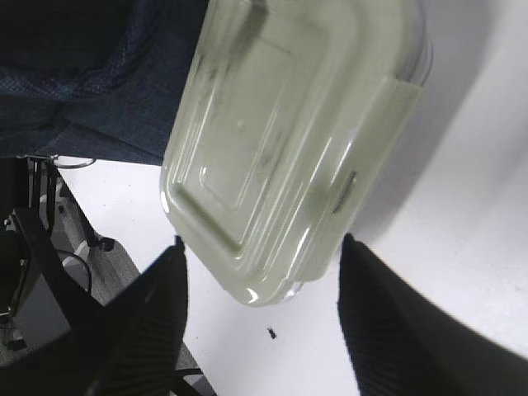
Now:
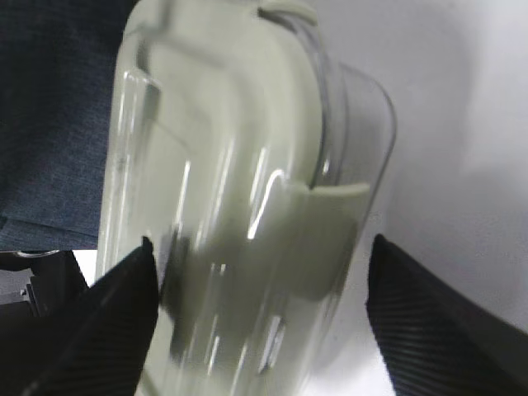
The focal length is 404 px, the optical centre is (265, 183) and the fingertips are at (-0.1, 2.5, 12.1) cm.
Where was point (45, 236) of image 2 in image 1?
[97, 143]
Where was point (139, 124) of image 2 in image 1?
[235, 39]
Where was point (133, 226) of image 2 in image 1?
[218, 124]
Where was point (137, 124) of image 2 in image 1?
[234, 40]
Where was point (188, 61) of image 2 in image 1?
out of view
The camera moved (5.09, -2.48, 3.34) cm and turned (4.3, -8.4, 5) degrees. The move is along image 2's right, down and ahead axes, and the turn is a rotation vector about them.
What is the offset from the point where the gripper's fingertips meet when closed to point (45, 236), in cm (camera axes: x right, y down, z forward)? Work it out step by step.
In image 1: (97, 143)
Lens distortion: small
With the camera's turn undone = (97, 143) rotated by (-4.3, 8.4, -5) degrees = (162, 186)
Shift in x = 162 - 45 = 117 px
Pixels from centre = 162 - 265 = -103 px
Depth = (focal length * move right - pixels from centre * move ahead) / shift = (404 * 5.09 - (-103) * 3.34) / 117 = (2056.36 - (-344.02)) / 117 = 2400.38 / 117 = 20.5 cm
Right of the camera = (x - centre x) * depth / focal length = (45 - 265) * 20.5 / 404 = -11.2 cm
Down from the camera = (y - centre y) * depth / focal length = (236 - 183) * 20.5 / 404 = 2.7 cm
Offset = (right, down, depth) - fingertips = (-11.2, 2.7, 20.5) - (-0.1, 2.5, 12.1) = (-11.1, 0.2, 8.4) cm
Between the fingers? no
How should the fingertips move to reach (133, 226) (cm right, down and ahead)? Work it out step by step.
In image 1: (218, 124)
Lens distortion: small
With the camera's turn undone = (218, 124) rotated by (-4.3, 8.4, -5) degrees = (274, 157)
Shift in x = 274 - 133 = 141 px
Pixels from centre = 274 - 265 = 9 px
Depth = (focal length * move right - pixels from centre * move ahead) / shift = (404 * 5.09 - 9 * 3.34) / 141 = (2056.36 - 30.06) / 141 = 2026.3 / 141 = 14.4 cm
Right of the camera = (x - centre x) * depth / focal length = (133 - 265) * 14.4 / 404 = -4.7 cm
Down from the camera = (y - centre y) * depth / focal length = (226 - 183) * 14.4 / 404 = 1.5 cm
Offset = (right, down, depth) - fingertips = (-4.7, 1.5, 14.4) - (-0.1, 2.5, 12.1) = (-4.6, -1.0, 2.3) cm
Between the fingers? no
